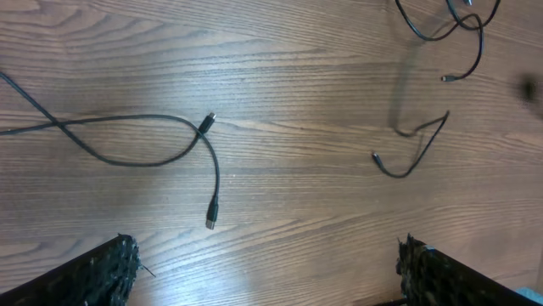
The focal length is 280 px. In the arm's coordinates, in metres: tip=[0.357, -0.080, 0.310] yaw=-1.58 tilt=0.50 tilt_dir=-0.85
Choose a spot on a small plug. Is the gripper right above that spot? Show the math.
Small plug: at (206, 124)
Where the gripper would land: (186, 148)
Gap right in the image: about 0.029 m
Gap up in the image: about 0.033 m
Image right, in the arm's axes = (cos(yaw), sin(yaw)) = (cos(-1.58), sin(-1.58)) = (-0.009, -1.000)
Image up, in the arm's axes = (-sin(yaw), cos(yaw)) = (1.000, -0.009)
Move = gap right * image right + gap up * image up = 0.029 * (-0.009, -1.000) + 0.033 * (1.000, -0.009) = (0.033, -0.029) m
Target = tip + move = (0.357, -0.080) + (0.033, -0.029) = (0.390, -0.109) m
Length of the move = sqrt(0.033^2 + (-0.029)^2) = 0.044 m
Lined up (within 0.02 m)? 0.044 >= 0.02, so no
